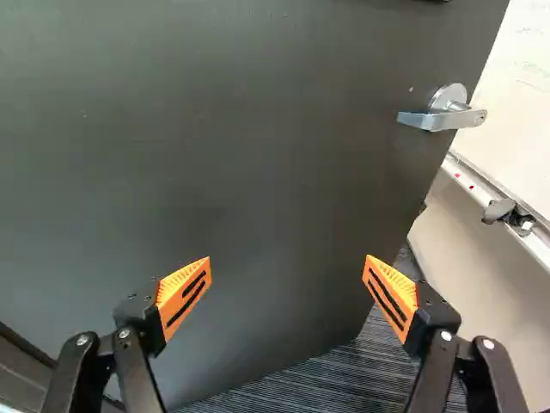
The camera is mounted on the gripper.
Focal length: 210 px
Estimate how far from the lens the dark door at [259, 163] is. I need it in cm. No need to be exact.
32 centimeters.

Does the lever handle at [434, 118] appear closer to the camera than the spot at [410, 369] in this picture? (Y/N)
Y.

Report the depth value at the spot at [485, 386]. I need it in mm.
86 millimeters.

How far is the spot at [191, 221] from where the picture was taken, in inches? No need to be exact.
13 inches.

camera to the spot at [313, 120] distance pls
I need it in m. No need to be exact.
0.31 meters.

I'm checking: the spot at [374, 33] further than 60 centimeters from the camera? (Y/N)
N.

